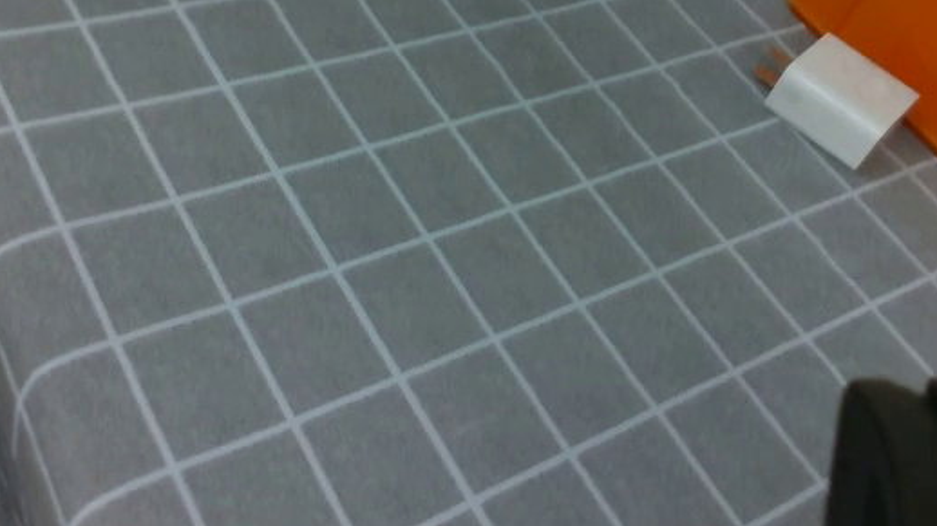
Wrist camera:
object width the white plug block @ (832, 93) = 52 millimetres
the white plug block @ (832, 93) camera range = 502 millimetres
